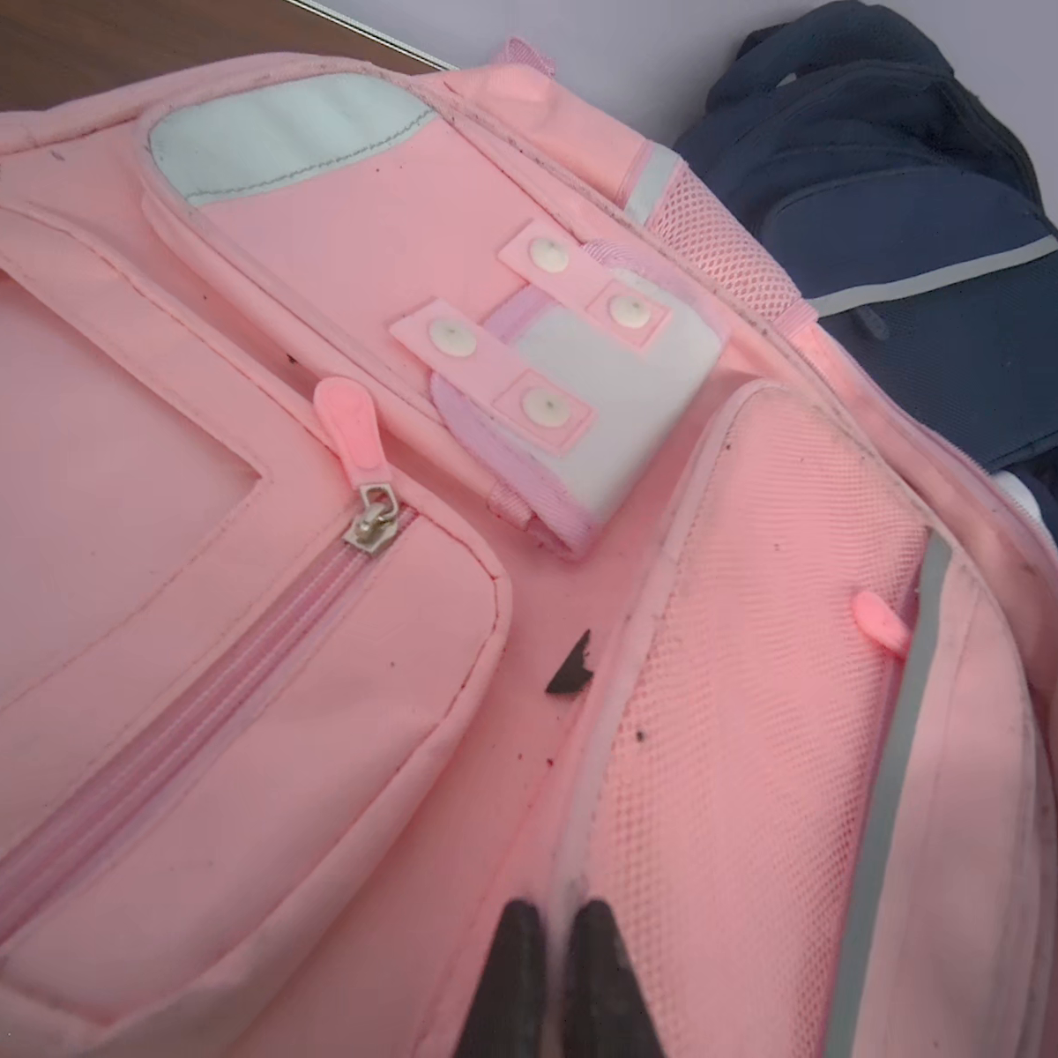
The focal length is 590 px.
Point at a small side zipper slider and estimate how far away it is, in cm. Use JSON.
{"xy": [345, 406], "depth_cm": 16.8}
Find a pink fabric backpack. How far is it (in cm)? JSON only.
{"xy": [162, 729], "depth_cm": 12.2}
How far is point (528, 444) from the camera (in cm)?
18.5
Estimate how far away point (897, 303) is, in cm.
28.6
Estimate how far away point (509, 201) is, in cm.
23.6
